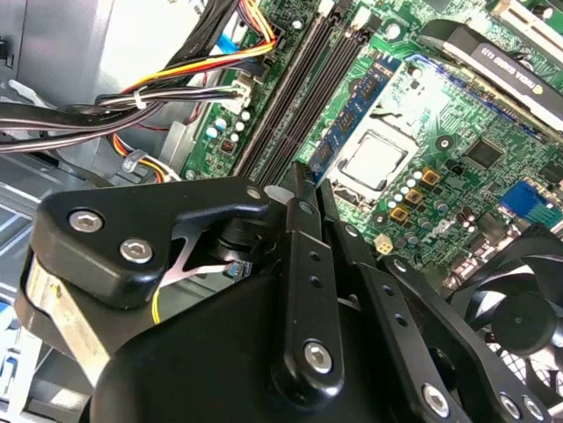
Prompt: Where along the depth axis is the surface at 403,238, counting from the camera?
a) 11.9 cm
b) 29.0 cm
c) 18.5 cm
d) 7.6 cm
Response: b) 29.0 cm

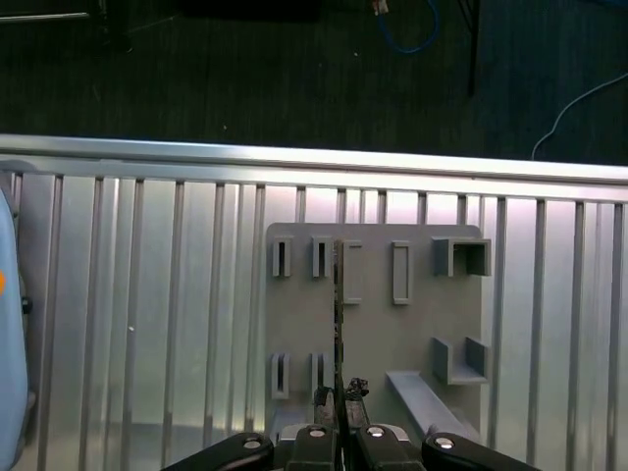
Prompt: Where along the depth axis is the surface at 571,433, counting from the camera?
a) 37.9 cm
b) 79.4 cm
Response: a) 37.9 cm

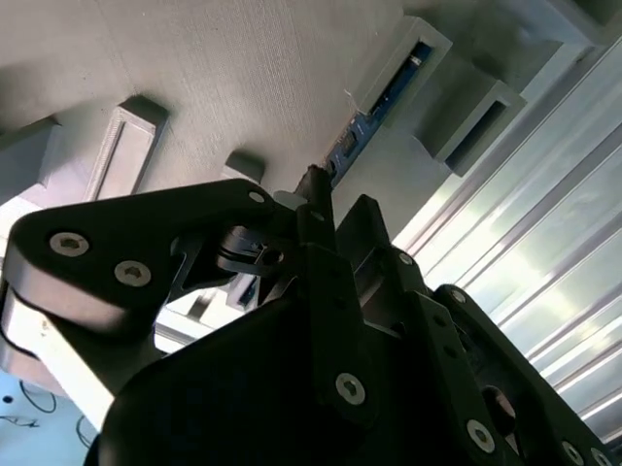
Prompt: Where along the depth axis is the surface at 335,46, counting from the camera?
a) 30.2 cm
b) 14.8 cm
Response: b) 14.8 cm

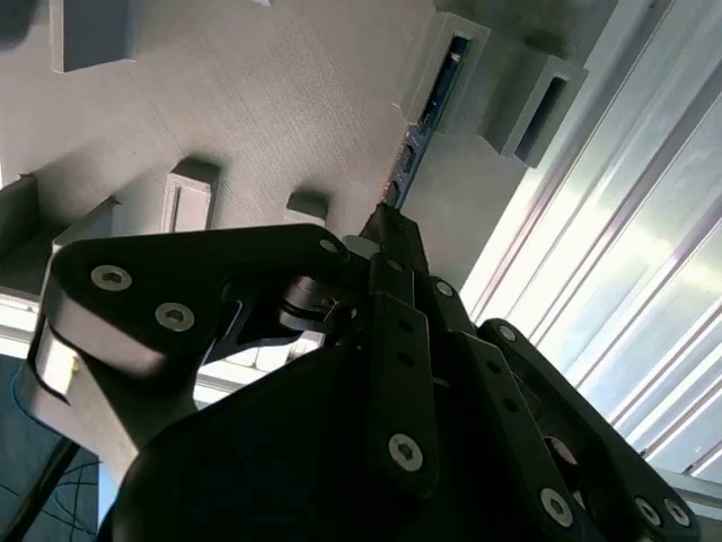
Prompt: Where along the depth axis is the surface at 407,164, counting from the camera?
a) 16.1 cm
b) 30.7 cm
Response: a) 16.1 cm

